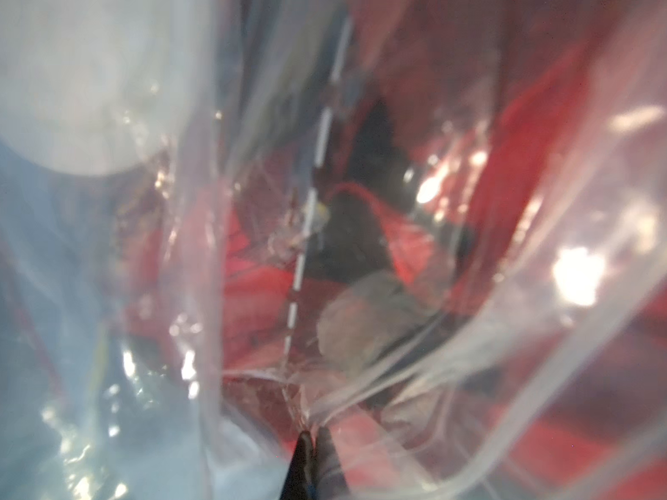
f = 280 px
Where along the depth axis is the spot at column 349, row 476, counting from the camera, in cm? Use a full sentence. The distance from the camera to the spot at column 349, row 476 is 16.6 centimetres.
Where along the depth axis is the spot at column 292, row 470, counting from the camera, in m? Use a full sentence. The estimated depth of the spot at column 292, row 470 from the camera is 0.071 metres.
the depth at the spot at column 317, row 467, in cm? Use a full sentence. Measured from the camera, the spot at column 317, row 467 is 7.2 centimetres away.
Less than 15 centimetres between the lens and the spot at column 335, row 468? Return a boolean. true
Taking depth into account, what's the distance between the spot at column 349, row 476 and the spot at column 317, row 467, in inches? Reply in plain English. Straight-line distance, the spot at column 349, row 476 to the spot at column 317, row 467: 4.7 inches.
